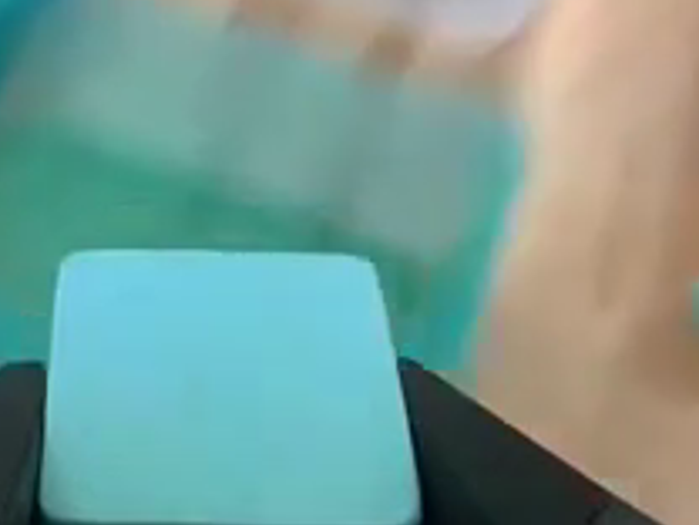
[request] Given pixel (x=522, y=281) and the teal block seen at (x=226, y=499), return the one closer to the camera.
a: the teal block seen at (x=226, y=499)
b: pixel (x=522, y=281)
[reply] a
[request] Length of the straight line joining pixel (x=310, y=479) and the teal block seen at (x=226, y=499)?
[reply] 0.7 cm.
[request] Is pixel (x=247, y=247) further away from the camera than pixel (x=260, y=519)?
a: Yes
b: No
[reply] a
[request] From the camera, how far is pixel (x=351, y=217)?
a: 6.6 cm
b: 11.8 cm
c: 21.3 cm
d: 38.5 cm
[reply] d
